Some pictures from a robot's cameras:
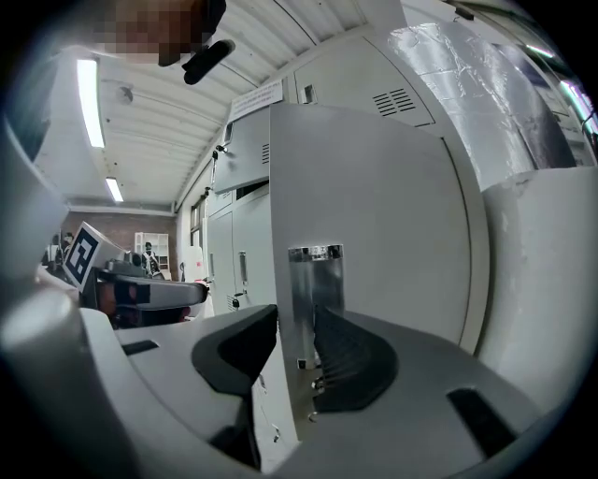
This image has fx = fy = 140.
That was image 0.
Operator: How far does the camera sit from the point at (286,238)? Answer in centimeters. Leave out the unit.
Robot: 11
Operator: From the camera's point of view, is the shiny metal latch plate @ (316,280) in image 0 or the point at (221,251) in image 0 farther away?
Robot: point at (221,251) in image 0
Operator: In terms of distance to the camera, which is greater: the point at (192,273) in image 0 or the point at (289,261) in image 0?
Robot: point at (192,273) in image 0
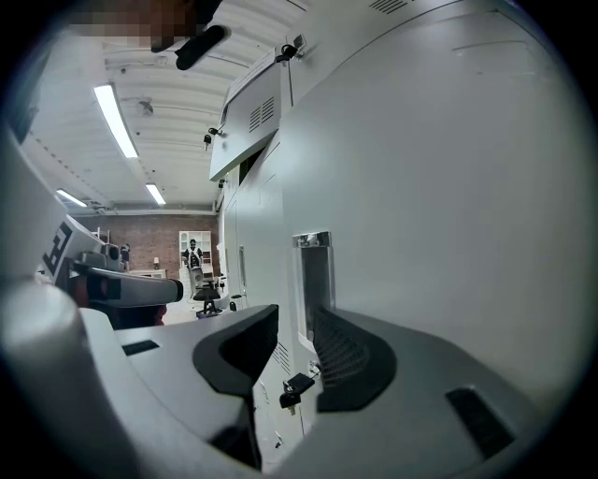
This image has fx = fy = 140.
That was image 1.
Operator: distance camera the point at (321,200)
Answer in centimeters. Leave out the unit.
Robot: 12
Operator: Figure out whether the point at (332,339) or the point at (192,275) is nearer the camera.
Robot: point at (332,339)
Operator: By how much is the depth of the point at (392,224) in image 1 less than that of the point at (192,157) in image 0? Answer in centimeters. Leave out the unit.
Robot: 191
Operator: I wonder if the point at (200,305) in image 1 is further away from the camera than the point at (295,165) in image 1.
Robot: yep
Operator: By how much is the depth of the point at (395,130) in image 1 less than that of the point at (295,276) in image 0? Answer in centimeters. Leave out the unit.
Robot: 4
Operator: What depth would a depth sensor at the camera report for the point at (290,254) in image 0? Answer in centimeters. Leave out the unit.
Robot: 11
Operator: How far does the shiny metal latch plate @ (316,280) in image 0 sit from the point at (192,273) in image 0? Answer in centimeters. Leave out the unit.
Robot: 209
